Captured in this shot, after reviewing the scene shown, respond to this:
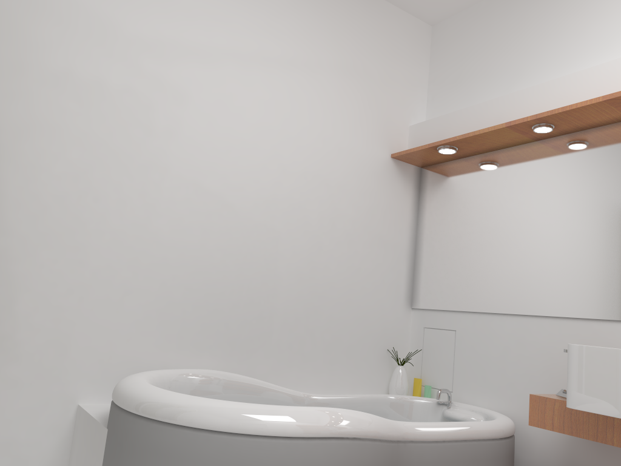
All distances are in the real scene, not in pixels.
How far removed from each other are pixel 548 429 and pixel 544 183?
1.19 m

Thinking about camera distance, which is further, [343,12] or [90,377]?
[343,12]

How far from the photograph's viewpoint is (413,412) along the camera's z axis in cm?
281

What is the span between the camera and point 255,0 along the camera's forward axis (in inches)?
110

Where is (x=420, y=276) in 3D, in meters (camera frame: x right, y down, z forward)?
(0.67, 0.26, 3.25)

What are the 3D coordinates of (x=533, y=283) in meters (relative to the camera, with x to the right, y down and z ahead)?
(1.09, 0.24, 2.63)

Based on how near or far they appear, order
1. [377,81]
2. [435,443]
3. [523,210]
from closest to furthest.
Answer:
[435,443], [523,210], [377,81]

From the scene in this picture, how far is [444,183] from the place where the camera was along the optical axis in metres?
3.22

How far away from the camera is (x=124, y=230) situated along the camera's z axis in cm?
232

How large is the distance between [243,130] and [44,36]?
37.1 inches

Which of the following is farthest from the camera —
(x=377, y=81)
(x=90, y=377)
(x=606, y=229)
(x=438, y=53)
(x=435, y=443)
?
(x=438, y=53)

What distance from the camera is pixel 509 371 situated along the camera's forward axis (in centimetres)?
267

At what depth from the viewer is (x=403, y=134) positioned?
10.9ft

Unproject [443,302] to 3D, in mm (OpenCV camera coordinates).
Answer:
(760, 396, 3071)

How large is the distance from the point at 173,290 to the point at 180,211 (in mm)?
360

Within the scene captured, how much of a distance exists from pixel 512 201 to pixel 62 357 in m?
2.25

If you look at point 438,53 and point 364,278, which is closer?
point 364,278

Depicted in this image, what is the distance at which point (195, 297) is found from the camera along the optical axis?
248 centimetres

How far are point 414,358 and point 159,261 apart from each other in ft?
5.36

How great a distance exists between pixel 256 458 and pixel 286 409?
0.16 m

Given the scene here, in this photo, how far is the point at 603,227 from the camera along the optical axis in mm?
2400

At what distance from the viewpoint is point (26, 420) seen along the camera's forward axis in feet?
6.74

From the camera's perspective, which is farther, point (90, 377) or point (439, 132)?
point (439, 132)
